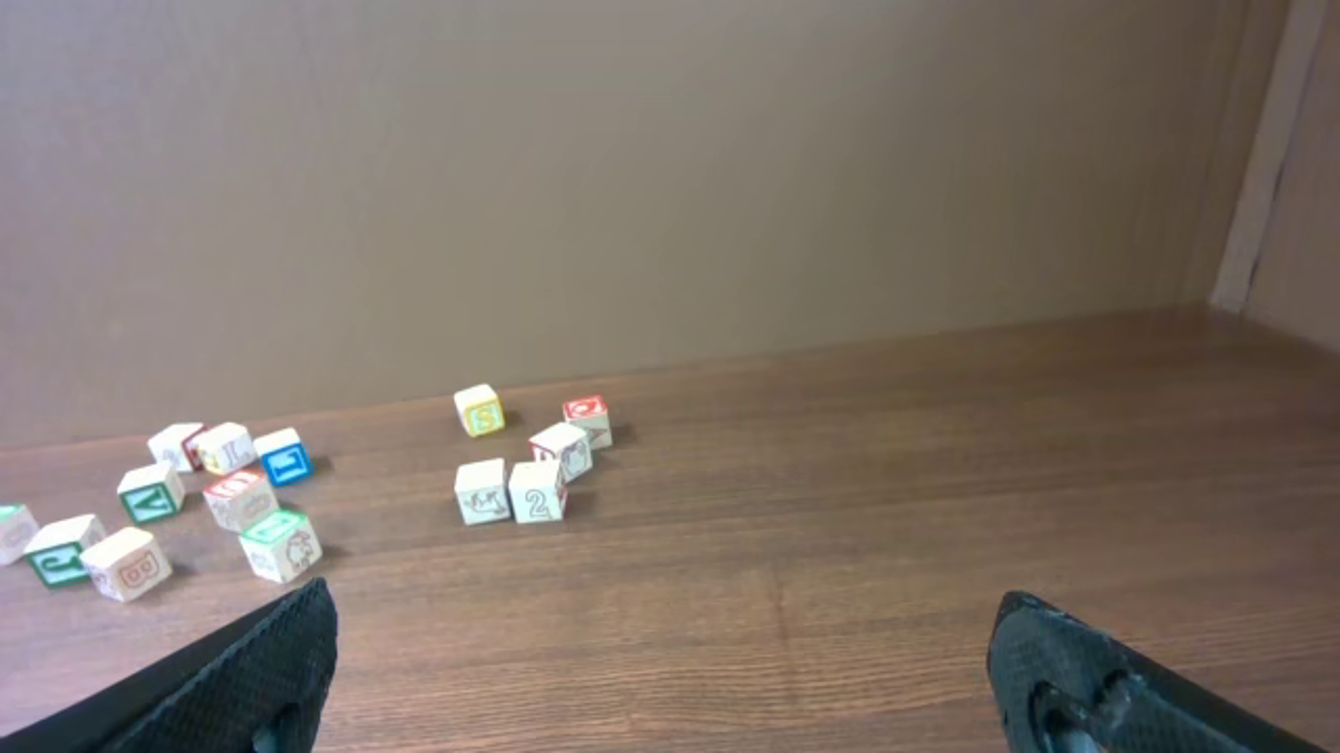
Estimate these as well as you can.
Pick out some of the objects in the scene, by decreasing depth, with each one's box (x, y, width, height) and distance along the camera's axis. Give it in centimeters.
- white letter block: [454, 385, 51, 52], 55.3 cm
- white letter block: [147, 423, 58, 50], 54.7 cm
- white letter block: [195, 423, 63, 52], 53.9 cm
- blue letter block: [255, 429, 59, 58], 51.9 cm
- white letter block: [563, 395, 50, 55], 51.0 cm
- white letter block: [117, 462, 67, 61], 49.2 cm
- white letter block: [530, 423, 63, 58], 47.6 cm
- white letter block: [203, 469, 75, 64], 46.8 cm
- white letter block: [454, 458, 57, 67], 43.9 cm
- white letter block: [509, 460, 58, 63], 43.4 cm
- white letter block: [25, 515, 80, 75], 42.8 cm
- white letter block: [80, 527, 92, 75], 41.1 cm
- white letter block: [241, 510, 81, 74], 40.9 cm

